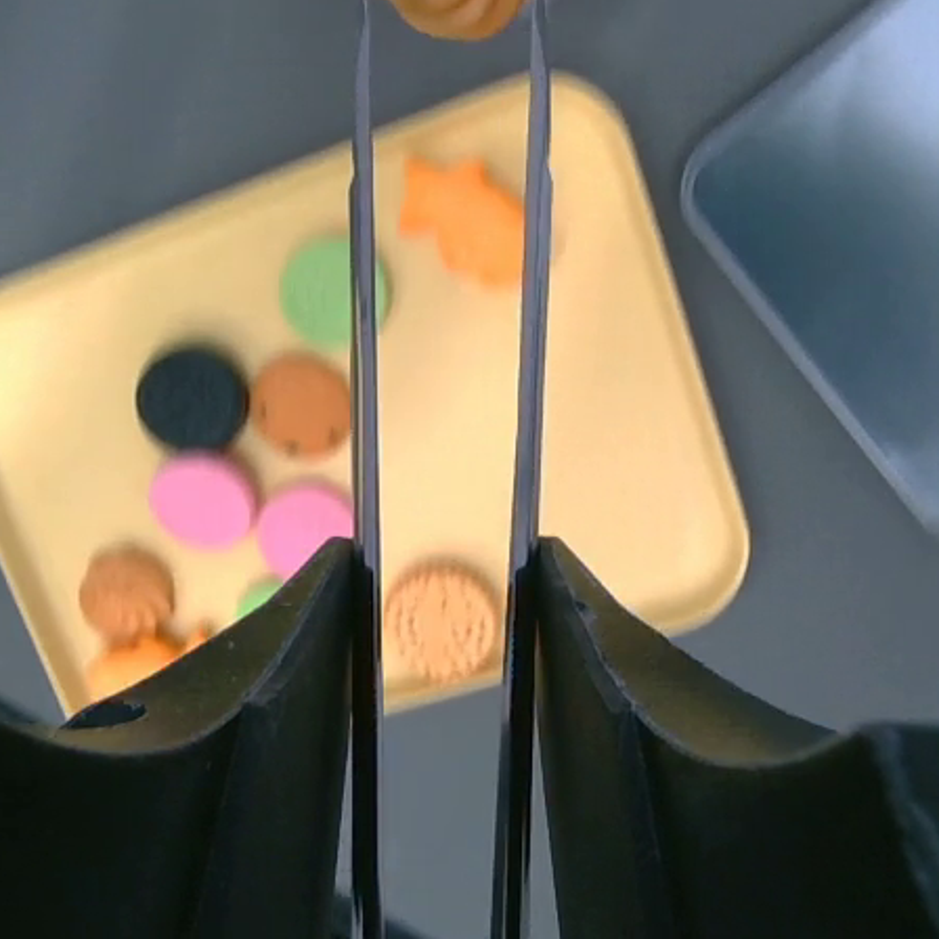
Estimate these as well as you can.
Operator: Tell me which way the yellow tray at column 36, row 357 should move sideways to be centred in the frame.
Robot: right
Operator: With the yellow tray at column 36, row 357 as the goal, is the required motion of the orange swirl cookie at column 441, row 615 to the left or to the right in the image?
Robot: left
Operator: In the picture, would the black cookie at column 189, row 388 be moved right or left to get to the yellow tray at column 36, row 357?
Robot: left
Operator: As seen in the frame, should the orange swirl cookie at column 441, row 615 be carried up or down to reach the black cookie at column 189, row 388?
Robot: up
